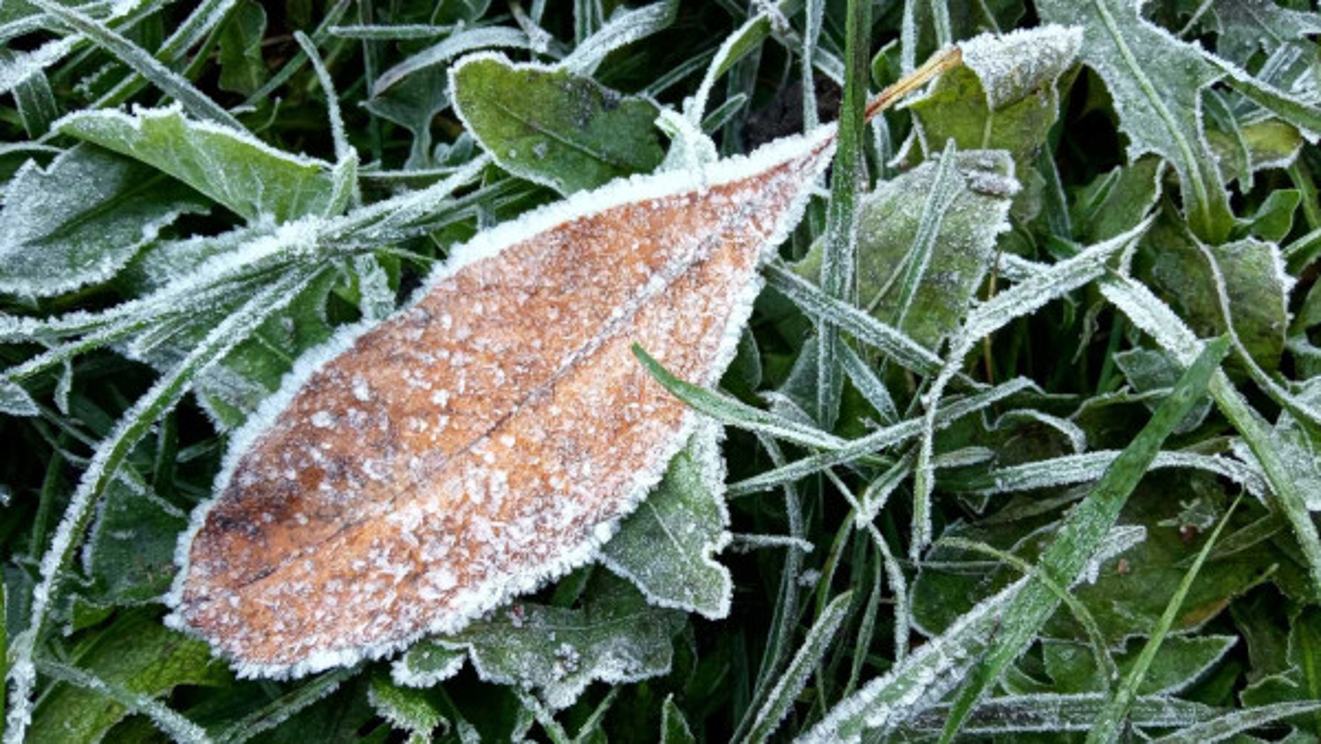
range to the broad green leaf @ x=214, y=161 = 7.8 in
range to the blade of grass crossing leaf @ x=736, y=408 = 7.4 in
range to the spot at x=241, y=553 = 7.5 in
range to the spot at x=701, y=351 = 7.6 in
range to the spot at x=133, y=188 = 8.1 in
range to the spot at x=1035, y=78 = 7.9 in
